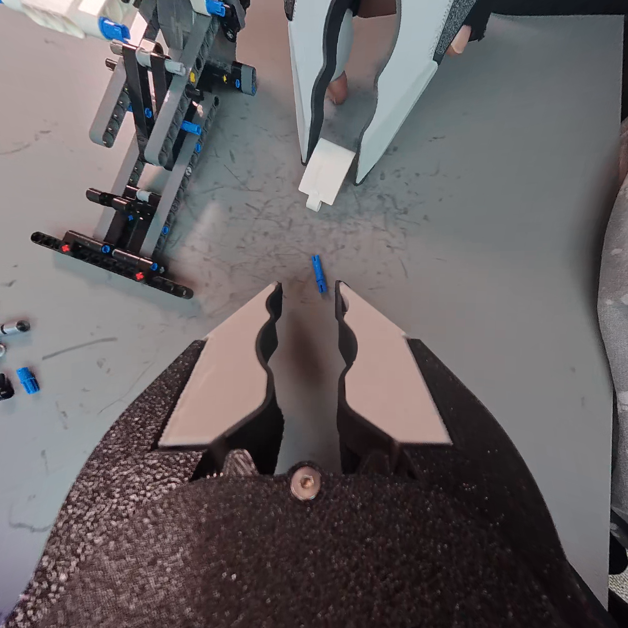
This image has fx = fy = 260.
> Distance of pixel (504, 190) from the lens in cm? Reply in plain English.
Pixel (504, 190) appears at a camera distance of 17.6 cm.
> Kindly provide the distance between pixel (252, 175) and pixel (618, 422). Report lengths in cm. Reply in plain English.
Pixel (618, 422) lies at a distance from pixel (252, 175) of about 26.9 cm.
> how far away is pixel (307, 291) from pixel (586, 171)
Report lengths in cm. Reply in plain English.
The estimated distance from pixel (307, 291) to pixel (586, 171) is 20.5 cm.
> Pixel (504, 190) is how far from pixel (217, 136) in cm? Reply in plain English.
As the crow flies, pixel (217, 136) to pixel (504, 190) is 20.0 cm.
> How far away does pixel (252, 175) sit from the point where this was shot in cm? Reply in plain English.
Along the camera's viewing axis, pixel (252, 175) is 17.9 cm out.
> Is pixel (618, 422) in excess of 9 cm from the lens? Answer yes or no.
Yes.
